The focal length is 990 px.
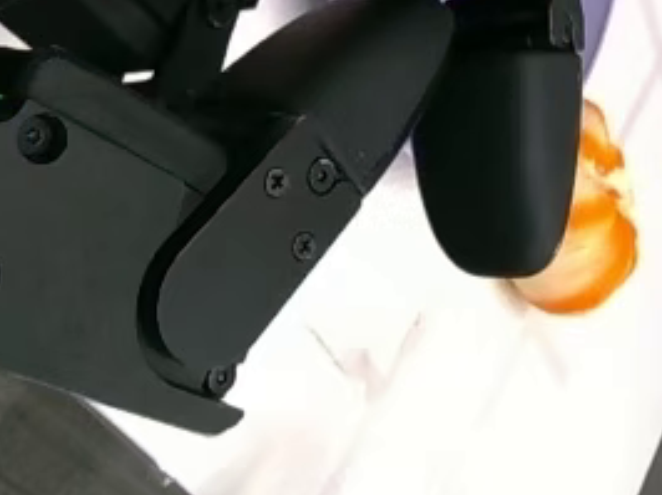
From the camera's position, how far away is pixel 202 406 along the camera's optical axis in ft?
0.349

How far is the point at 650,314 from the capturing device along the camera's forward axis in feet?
2.264

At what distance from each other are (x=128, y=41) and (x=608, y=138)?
0.448 m

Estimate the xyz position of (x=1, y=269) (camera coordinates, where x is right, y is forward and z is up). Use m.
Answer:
(-0.027, 0.087, -0.002)

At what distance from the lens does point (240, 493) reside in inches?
15.55

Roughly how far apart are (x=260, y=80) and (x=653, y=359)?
65.4 centimetres

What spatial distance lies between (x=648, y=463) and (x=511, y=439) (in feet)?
0.792

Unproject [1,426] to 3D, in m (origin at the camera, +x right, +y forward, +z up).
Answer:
(-0.384, 1.249, -0.206)

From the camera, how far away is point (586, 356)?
619 mm

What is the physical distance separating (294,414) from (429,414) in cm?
10.2

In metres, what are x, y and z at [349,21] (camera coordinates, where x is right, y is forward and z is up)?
(0.002, 0.126, 0.029)

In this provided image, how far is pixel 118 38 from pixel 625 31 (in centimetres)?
49.3

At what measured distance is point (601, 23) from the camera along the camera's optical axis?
0.487 metres

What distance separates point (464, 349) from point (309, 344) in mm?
122

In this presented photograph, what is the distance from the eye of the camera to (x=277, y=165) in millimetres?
105

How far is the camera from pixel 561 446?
620mm

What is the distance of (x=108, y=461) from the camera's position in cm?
139.7

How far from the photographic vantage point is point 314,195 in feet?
0.363
